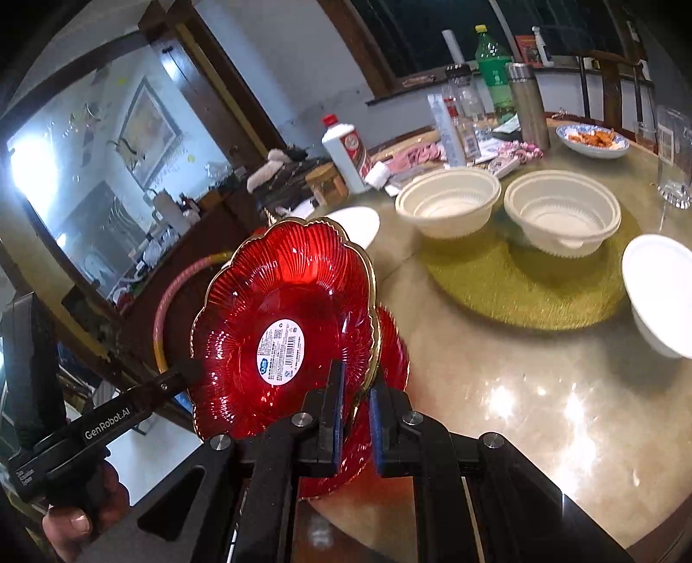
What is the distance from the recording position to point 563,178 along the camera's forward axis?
237 millimetres

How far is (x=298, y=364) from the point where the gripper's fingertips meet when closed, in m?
0.042

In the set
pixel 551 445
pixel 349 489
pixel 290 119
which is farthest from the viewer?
pixel 290 119

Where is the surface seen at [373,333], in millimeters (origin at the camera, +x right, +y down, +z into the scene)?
(9, 15, 113)

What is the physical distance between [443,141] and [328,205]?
280mm

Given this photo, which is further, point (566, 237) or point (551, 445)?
point (566, 237)

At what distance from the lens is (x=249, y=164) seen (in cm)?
148.2

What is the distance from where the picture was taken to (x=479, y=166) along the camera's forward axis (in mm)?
422

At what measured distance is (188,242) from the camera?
1.105m

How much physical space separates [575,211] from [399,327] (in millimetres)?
281

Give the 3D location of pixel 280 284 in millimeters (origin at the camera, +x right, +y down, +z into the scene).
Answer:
(-53, -10, 189)

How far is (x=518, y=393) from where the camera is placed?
19.3 centimetres

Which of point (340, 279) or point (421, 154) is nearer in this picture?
point (340, 279)

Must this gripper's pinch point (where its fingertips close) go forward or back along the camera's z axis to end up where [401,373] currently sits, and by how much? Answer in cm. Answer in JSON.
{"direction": "forward", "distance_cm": 3.5}

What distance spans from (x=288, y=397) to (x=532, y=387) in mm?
204

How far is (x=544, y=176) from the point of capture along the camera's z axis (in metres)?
0.253

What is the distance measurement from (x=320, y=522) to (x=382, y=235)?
0.420 metres

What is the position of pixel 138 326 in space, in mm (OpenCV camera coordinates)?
(-934, 123, 878)

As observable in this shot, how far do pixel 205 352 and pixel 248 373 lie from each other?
4.4 centimetres

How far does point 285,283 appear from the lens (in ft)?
0.616

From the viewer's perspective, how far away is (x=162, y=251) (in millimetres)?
1024

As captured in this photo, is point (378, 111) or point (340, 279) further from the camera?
point (378, 111)

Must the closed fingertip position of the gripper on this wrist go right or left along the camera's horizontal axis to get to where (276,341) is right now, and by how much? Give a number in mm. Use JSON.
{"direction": "left", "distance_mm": 52}

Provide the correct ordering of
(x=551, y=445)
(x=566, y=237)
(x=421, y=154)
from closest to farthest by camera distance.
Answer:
1. (x=551, y=445)
2. (x=566, y=237)
3. (x=421, y=154)

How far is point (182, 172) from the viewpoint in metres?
1.149

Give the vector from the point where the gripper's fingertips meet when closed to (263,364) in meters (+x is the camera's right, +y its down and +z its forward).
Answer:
(-0.061, 0.008, 0.038)

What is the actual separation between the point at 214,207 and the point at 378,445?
4.797 feet
